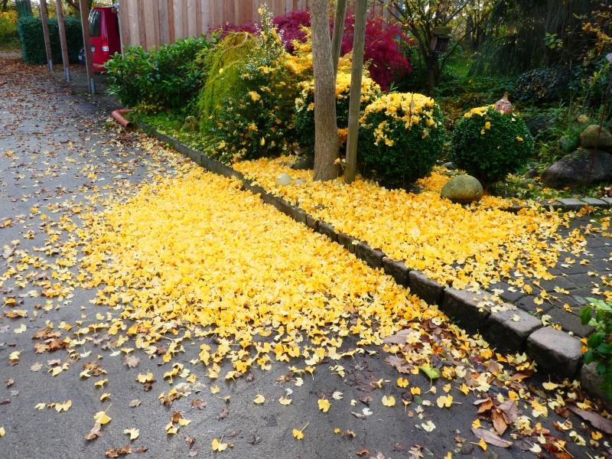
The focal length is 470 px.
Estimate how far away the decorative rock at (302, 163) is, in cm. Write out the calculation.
Endpoints: (291, 165), (313, 166)
Actual size: about 29.4 cm
Size in the image = sqrt((313 - 291)^2 + (166 - 165)^2) = 22 px
Depth = focal length * actual size / size in the image = 470 * 29.4 / 22 = 628.1 cm
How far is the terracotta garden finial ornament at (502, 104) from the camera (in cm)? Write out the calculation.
Endpoints: (505, 92), (505, 113)
Actual size: about 26.8 cm
Size in the image = 113 - 92 = 21 px
Depth = focal length * actual size / size in the image = 470 * 26.8 / 21 = 599.8 cm
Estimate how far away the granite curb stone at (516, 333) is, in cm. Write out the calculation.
Endpoints: (485, 325), (542, 325)
Actual size: about 36.4 cm
Size in the image = 542 - 485 = 57 px
Depth = focal length * actual size / size in the image = 470 * 36.4 / 57 = 300.1 cm
